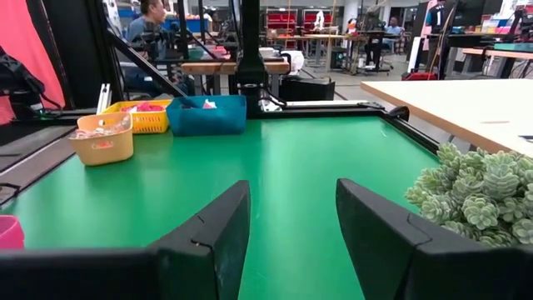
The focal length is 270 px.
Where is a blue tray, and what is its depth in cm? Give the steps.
Position in the image: (204, 118)
Opposite edges: (168, 116), (246, 113)
Span in the image = sqrt((246 - 168)**2 + (116 - 113)**2) = 78 px
Real span ~ 18.6 cm
Distance from the camera = focal length * real span / span in the image = 270 * 18.6 / 78 = 64.4 cm
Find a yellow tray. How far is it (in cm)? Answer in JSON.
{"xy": [146, 125], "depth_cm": 66.7}
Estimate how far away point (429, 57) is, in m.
3.426
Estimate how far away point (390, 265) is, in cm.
6.8
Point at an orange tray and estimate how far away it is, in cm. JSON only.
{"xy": [102, 150], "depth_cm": 50.9}
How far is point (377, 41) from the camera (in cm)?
433.7
